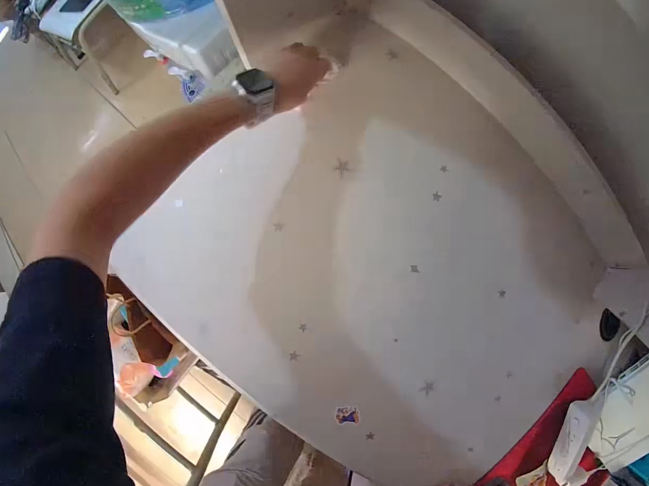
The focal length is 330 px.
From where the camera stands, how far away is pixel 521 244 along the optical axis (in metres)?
0.438

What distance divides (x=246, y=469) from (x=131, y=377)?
0.318 meters

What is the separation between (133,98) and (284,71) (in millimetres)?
1602

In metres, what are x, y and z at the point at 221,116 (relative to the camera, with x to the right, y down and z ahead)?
(-0.097, -0.121, 0.282)

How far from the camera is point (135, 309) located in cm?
44.7

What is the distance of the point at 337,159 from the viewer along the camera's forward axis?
436mm

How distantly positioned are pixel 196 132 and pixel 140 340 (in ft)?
1.193

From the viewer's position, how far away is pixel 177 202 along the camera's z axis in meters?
0.436

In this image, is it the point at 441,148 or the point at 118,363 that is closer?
the point at 441,148

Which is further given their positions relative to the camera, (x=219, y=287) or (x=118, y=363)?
(x=118, y=363)

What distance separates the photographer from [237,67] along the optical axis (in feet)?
1.387

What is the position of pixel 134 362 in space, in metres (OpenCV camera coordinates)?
(-0.405, 0.244, 0.571)

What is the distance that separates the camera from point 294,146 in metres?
0.435

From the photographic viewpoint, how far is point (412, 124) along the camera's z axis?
436mm

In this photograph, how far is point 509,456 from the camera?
436 mm

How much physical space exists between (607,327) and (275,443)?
0.832 meters

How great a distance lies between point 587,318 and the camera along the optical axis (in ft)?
1.467

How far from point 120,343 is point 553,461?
3.130ft

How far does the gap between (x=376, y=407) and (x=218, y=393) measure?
0.976m

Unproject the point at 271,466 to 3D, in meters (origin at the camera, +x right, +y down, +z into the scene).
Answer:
(-0.128, 0.526, 0.629)
